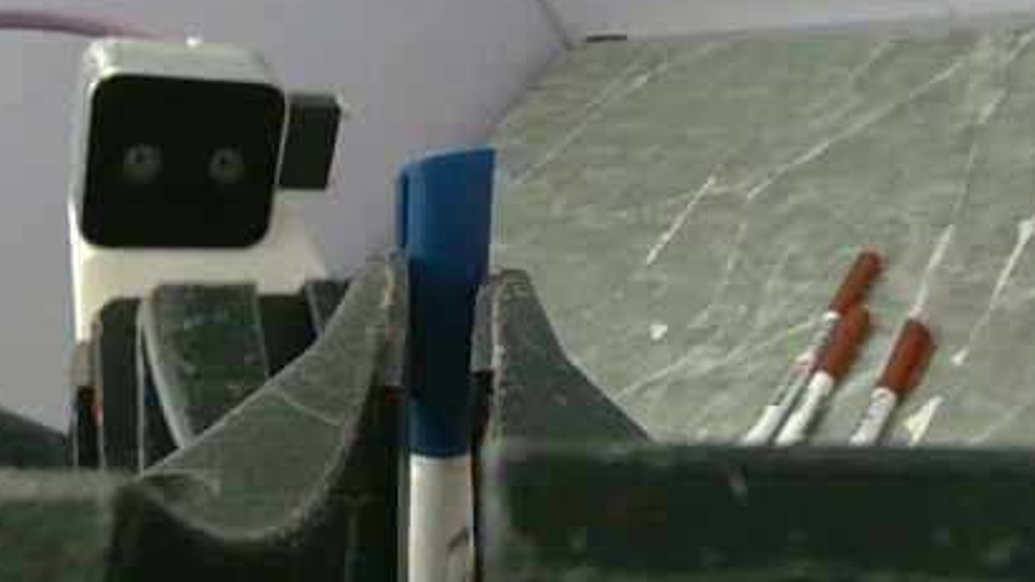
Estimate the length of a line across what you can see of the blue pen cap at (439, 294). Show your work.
Real size ~ 3.9 cm
Edges: (430, 454), (447, 152)
Size in pixels = sqrt((447 - 430)**2 + (454 - 152)**2) = 302 px
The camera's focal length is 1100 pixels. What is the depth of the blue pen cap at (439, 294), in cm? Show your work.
Depth = focal length * real size / size in pixels = 1100 * 3.9 / 302 = 14.2 cm
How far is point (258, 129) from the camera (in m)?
0.239
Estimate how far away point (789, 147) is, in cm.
70.2
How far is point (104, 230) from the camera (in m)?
0.233
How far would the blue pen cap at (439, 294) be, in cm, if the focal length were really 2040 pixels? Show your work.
Depth = focal length * real size / size in pixels = 2040 * 3.9 / 302 = 26.3 cm
